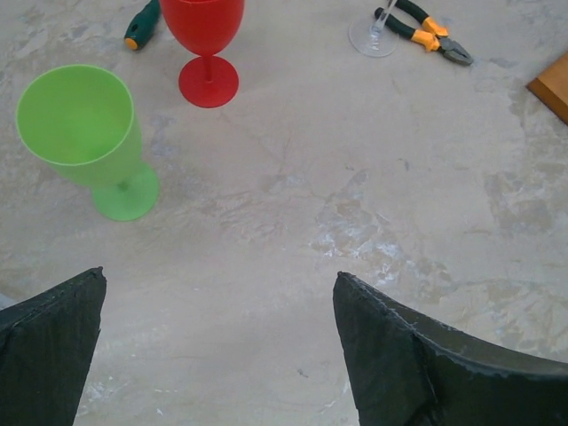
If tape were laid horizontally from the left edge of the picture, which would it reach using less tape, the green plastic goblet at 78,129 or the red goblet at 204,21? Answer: the green plastic goblet
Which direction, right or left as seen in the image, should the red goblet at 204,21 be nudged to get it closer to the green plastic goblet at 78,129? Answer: left
